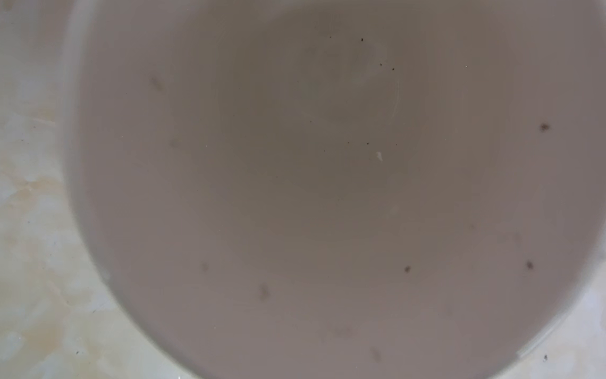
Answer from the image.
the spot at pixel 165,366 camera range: 17.5 cm.
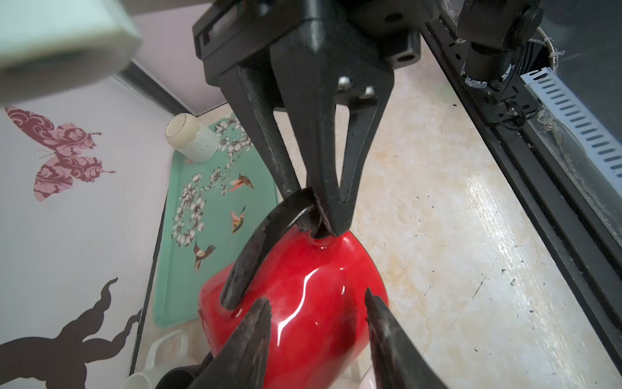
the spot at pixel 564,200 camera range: 28.2 cm.
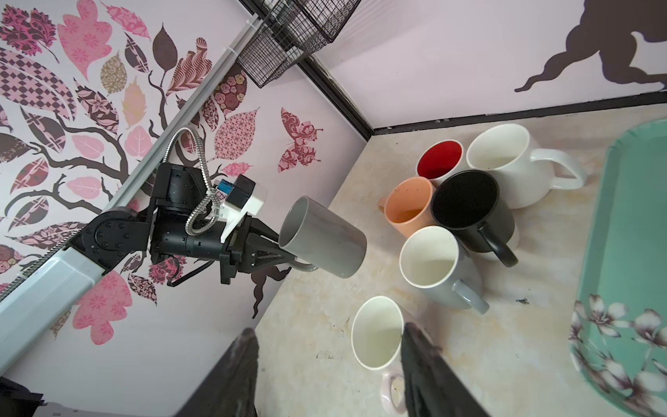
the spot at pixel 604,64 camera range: 37.9 cm.
